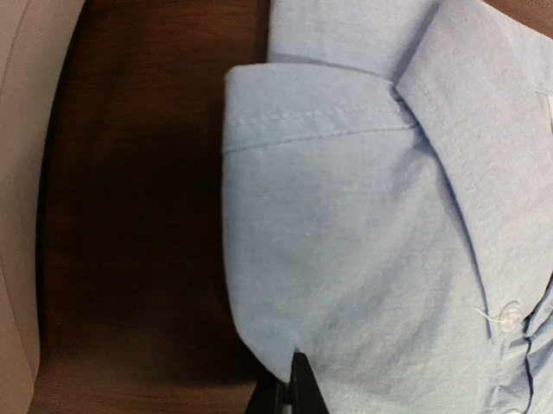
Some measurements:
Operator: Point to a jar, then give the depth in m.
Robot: Not in the image.
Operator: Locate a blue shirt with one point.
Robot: 346,260
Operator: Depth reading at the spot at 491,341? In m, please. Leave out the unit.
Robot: 0.097
